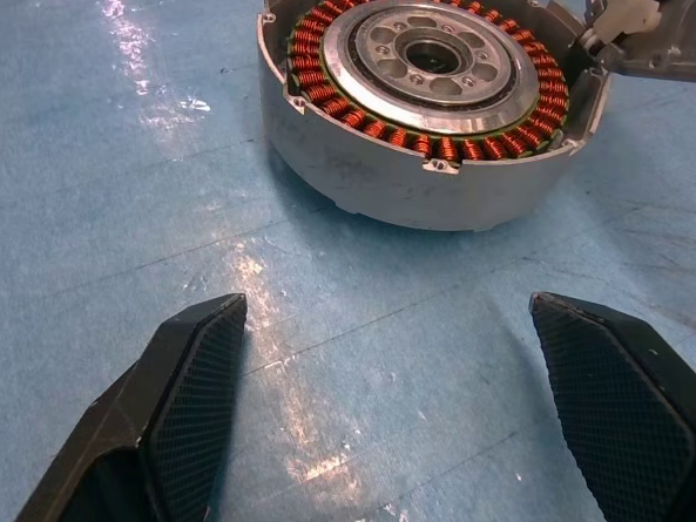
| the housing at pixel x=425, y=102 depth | 0.12 m. |
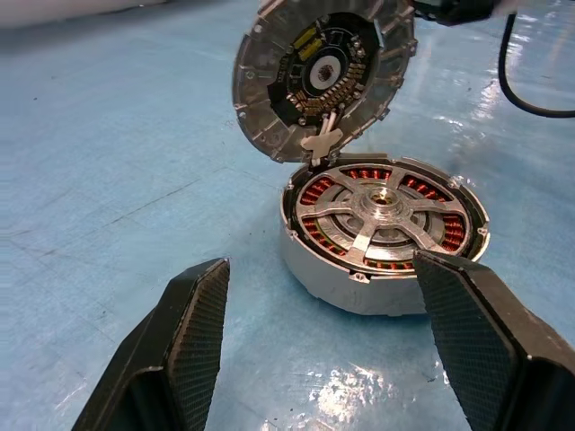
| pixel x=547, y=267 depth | 0.18 m. |
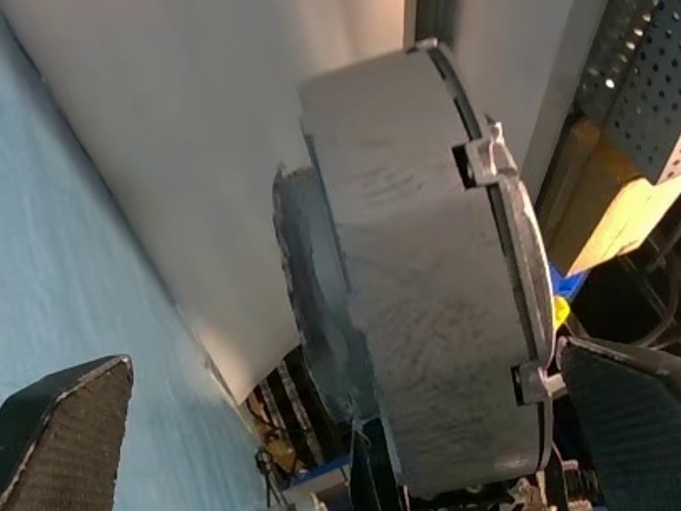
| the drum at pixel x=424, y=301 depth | 0.10 m. |
